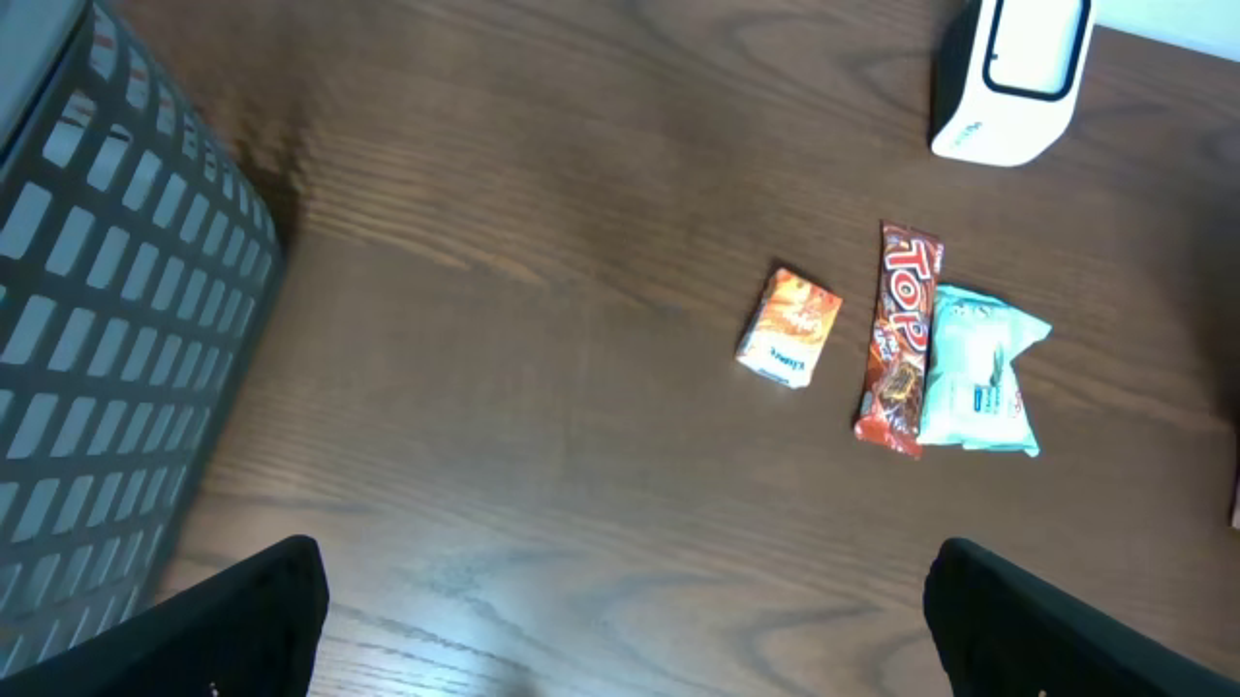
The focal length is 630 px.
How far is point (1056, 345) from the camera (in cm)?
50.7
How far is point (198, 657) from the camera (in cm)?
6.9
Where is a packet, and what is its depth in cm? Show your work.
Location: (975, 417)
Edges: (978, 448), (995, 298)
Size in pixels = √((995 - 978)² + (448 - 298)²) = 151 px
Physical size ≈ 11.3 cm
Distance = focal length × physical size / size in pixels = 630 × 11.3 / 151 = 47.1 cm
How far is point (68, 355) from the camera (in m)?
0.253
